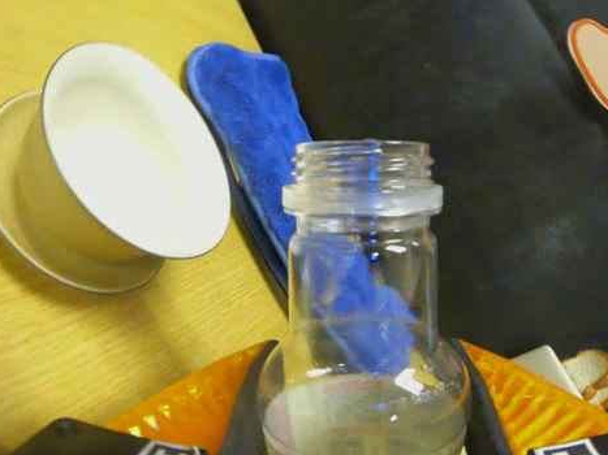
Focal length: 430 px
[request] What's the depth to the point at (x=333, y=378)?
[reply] about 10.8 cm
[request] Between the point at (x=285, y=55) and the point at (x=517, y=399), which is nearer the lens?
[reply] the point at (x=517, y=399)
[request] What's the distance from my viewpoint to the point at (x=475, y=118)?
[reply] about 45.6 cm
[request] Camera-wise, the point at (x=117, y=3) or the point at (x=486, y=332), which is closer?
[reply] the point at (x=117, y=3)
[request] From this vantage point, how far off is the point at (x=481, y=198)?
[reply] about 47.8 cm
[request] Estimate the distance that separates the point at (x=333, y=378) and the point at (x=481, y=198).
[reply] about 43.5 cm
